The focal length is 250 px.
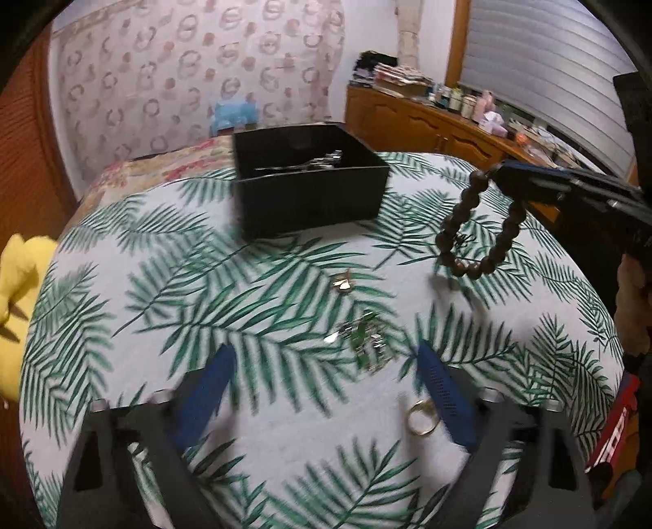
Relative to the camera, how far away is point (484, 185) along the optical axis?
0.118 metres

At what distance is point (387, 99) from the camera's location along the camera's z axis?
1428 mm

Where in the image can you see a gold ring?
(423, 417)

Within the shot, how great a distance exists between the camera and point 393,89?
1350mm

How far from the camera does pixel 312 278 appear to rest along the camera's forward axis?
0.181 m

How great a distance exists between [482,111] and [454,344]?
5.206 feet

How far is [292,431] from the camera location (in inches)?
4.47

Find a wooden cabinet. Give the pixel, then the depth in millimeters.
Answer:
[440, 126], 1156 millimeters

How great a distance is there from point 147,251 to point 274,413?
0.180 metres

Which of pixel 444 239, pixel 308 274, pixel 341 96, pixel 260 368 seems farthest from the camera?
pixel 341 96

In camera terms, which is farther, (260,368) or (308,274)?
(308,274)

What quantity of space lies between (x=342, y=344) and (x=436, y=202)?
0.214m

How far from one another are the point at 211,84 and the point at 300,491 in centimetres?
214.0

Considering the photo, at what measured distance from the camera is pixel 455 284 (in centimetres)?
18.9

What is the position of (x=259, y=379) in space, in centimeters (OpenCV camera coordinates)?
(-3.8, 5.8, 13.1)

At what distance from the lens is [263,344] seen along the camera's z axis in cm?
14.6

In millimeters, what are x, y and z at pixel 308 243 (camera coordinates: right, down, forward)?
(-15, -27, 204)

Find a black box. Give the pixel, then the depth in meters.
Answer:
[309,183], 0.178 meters

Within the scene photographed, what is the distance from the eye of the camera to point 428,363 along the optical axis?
9.8 centimetres

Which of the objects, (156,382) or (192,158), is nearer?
(156,382)
